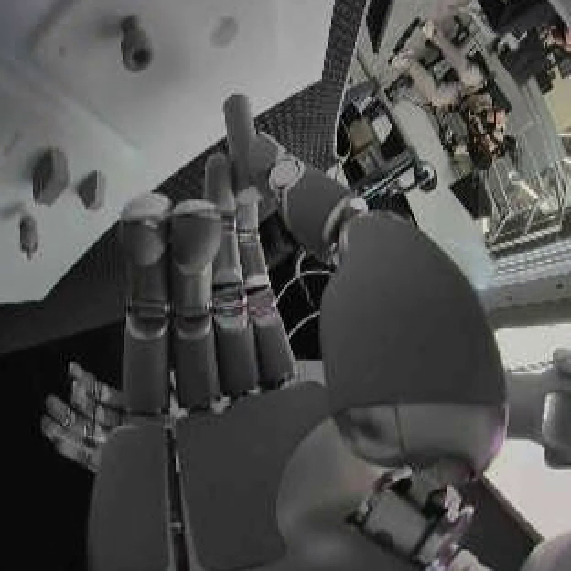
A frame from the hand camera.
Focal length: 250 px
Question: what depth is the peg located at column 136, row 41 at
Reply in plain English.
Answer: The depth of the peg located at column 136, row 41 is 6.6 cm.

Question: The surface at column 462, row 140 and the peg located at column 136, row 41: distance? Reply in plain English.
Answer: From the surface at column 462, row 140 to the peg located at column 136, row 41 it is 266.2 cm.

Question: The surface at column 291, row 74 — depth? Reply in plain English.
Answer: The distance from the camera to the surface at column 291, row 74 is 16.7 cm.

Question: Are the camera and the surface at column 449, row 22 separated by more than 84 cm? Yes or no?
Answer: yes

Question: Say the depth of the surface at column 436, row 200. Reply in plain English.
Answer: Seen from the camera, the surface at column 436, row 200 lies at a depth of 272.1 cm.

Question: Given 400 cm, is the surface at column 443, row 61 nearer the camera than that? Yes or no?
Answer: yes

